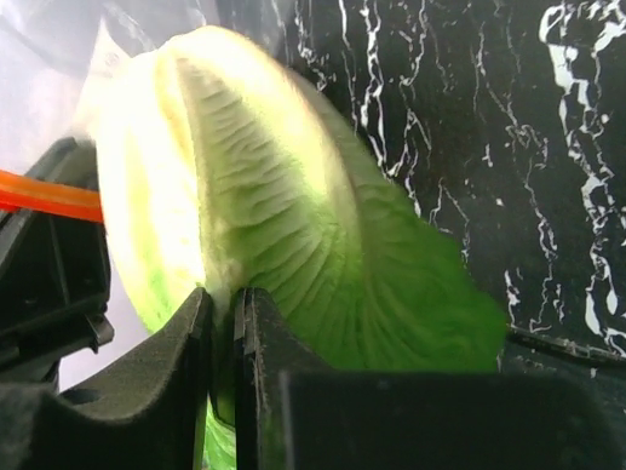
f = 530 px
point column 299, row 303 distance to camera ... 14 centimetres.
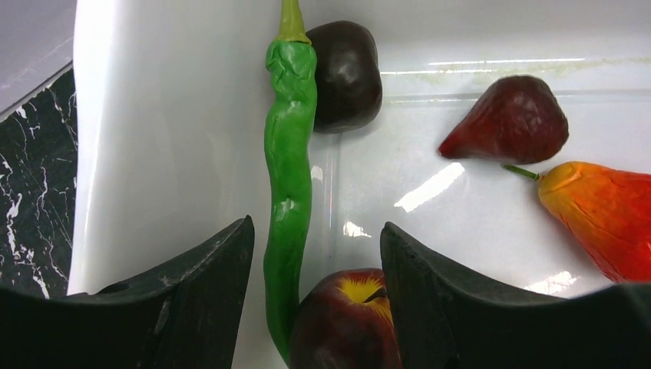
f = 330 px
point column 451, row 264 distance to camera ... 9 centimetres.
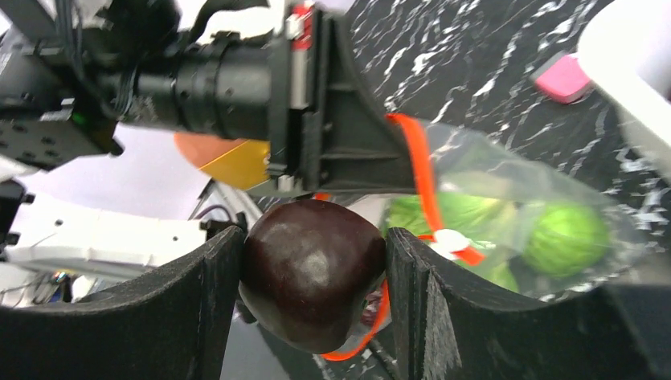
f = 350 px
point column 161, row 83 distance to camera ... 19 centimetres.
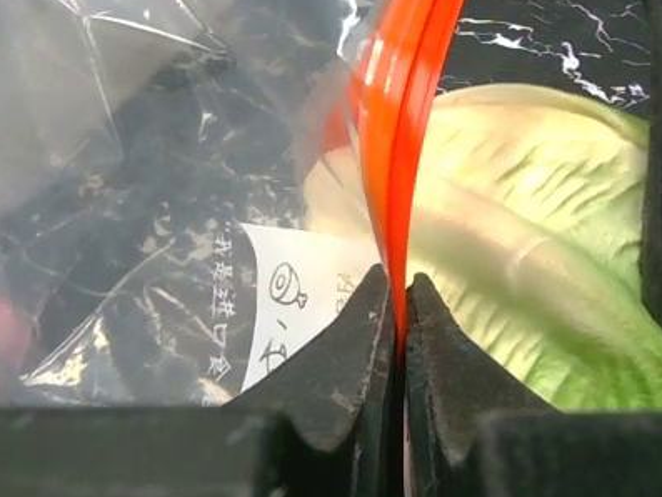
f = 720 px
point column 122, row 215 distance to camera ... 36 centimetres.
